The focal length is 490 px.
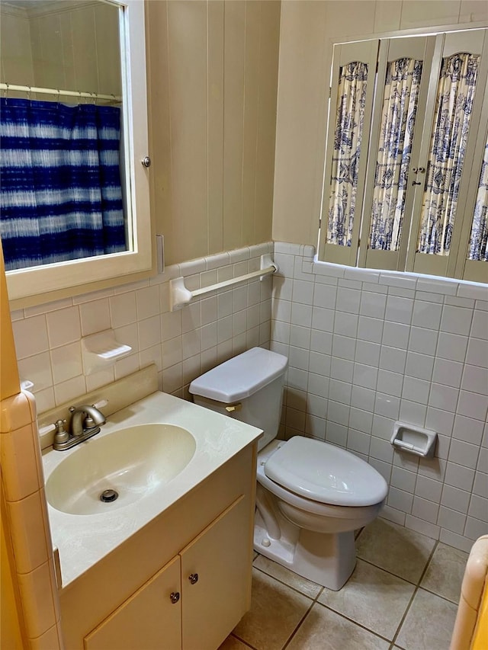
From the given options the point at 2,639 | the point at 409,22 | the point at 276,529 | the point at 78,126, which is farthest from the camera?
the point at 276,529

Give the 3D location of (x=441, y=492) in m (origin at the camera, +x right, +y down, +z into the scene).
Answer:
(0.83, 0.70, 2.04)

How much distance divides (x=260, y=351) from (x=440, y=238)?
84 cm

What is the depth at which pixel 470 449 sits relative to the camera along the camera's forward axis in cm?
193

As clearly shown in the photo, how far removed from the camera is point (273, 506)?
1987mm

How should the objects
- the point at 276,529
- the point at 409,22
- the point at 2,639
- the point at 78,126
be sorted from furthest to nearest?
the point at 276,529, the point at 409,22, the point at 78,126, the point at 2,639

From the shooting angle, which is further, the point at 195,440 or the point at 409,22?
the point at 409,22

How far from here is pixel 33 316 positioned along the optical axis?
4.13 ft

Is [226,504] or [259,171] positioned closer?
[226,504]

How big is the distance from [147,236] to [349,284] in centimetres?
93

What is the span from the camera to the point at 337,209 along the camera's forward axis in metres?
2.02

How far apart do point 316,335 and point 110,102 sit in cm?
129

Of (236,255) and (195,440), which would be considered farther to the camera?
(236,255)

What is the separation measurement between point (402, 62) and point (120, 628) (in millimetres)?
1970

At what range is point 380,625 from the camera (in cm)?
173

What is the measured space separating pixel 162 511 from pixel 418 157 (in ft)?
4.95

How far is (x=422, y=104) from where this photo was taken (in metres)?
1.76

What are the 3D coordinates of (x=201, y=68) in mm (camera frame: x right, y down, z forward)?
(-140, -850, 1610)

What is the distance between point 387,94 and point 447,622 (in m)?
1.93

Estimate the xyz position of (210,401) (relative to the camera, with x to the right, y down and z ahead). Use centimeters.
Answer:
(-12, 28, 178)

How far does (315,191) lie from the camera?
6.71 ft

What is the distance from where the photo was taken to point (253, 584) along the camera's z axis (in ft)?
6.19

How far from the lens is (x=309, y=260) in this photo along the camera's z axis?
2135 mm
